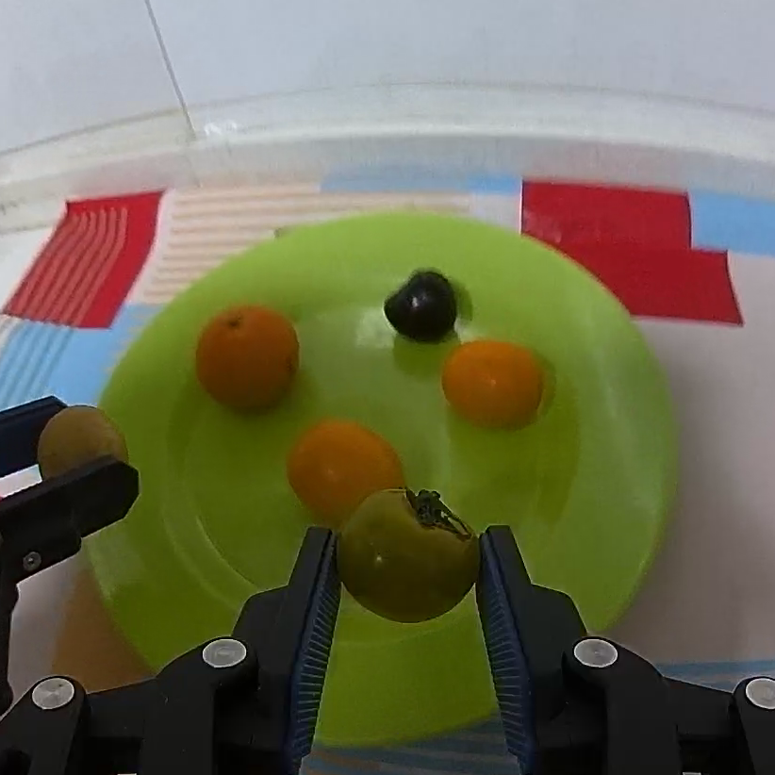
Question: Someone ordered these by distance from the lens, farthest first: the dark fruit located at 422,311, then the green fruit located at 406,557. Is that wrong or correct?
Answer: correct

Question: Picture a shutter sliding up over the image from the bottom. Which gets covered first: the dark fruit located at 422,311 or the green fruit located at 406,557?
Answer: the green fruit

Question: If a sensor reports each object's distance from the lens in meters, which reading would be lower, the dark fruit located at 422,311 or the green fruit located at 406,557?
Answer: the green fruit

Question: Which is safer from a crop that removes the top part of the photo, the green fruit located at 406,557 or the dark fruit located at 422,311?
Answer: the green fruit

